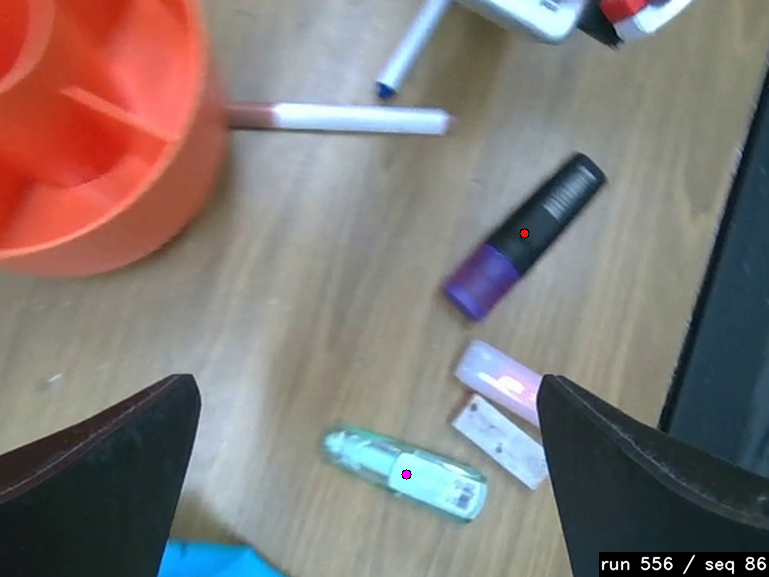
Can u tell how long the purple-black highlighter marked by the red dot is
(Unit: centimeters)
10.6 centimetres
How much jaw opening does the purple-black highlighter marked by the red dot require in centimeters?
2.5 centimetres
